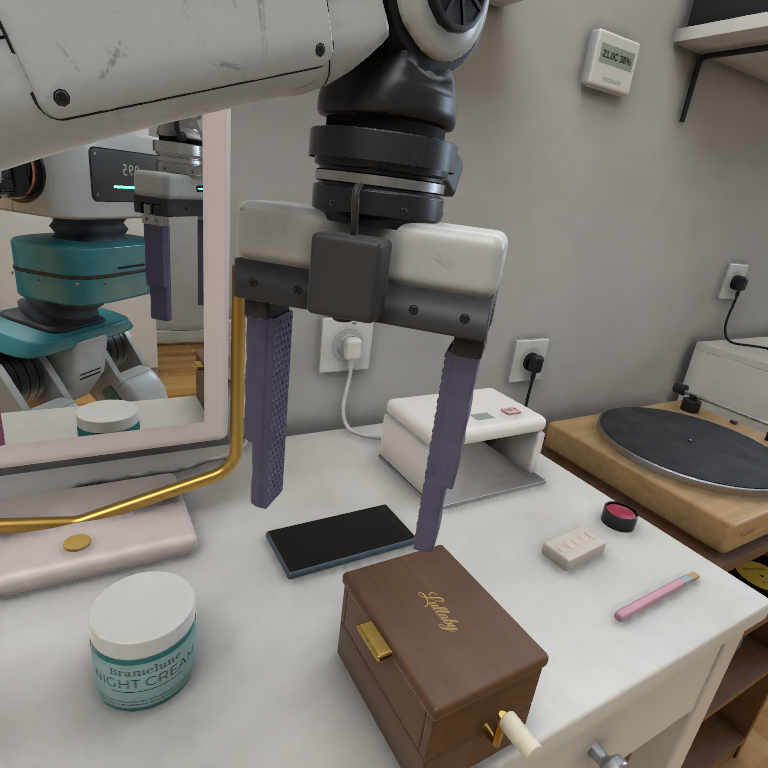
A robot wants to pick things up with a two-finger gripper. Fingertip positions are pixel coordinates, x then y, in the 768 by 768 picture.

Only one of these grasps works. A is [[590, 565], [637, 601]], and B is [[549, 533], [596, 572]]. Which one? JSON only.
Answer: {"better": "B", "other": "misses"}

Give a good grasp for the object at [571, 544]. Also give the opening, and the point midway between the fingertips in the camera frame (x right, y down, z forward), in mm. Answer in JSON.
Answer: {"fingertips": [[537, 551], [607, 549]], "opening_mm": 86, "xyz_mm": [209, 185, 576]}

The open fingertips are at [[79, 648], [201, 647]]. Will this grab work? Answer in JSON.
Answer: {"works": true}

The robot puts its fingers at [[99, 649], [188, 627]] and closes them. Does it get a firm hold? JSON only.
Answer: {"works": false, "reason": "too_narrow"}

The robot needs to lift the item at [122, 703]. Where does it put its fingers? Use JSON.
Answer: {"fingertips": [[73, 655], [210, 622]]}

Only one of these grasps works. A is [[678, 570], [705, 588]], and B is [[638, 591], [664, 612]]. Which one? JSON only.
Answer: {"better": "B", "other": "off_balance"}

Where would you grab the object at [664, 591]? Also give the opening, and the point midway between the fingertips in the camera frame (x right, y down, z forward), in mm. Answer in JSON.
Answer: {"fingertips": [[645, 587], [673, 607]], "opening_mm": 30, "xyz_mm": [277, 215, 524]}

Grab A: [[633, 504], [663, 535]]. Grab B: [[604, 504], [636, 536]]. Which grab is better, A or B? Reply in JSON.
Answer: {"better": "B", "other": "misses"}

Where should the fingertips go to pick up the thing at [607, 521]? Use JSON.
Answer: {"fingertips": [[593, 510], [644, 529]]}

